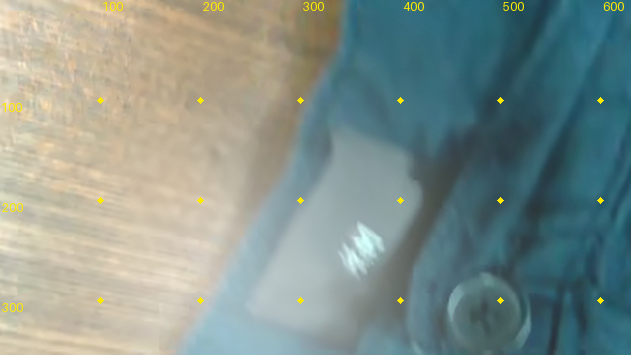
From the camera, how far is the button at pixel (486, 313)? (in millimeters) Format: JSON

{"answer_mm": 133}

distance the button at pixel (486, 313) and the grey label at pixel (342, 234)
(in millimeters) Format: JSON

{"answer_mm": 41}

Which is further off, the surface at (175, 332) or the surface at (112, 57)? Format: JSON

{"answer": "surface at (175, 332)"}

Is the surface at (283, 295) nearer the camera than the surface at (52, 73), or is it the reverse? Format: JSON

{"answer": "surface at (52, 73)"}

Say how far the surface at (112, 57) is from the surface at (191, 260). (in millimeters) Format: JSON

{"answer_mm": 42}

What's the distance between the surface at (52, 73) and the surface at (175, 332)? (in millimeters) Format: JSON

{"answer_mm": 58}

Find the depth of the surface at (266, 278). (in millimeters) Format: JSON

{"answer_mm": 117}

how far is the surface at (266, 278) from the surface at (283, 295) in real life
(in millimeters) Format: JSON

{"answer_mm": 6}

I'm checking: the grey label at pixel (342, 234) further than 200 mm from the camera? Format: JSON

{"answer": false}

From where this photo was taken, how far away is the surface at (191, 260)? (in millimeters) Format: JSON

{"answer_mm": 113}

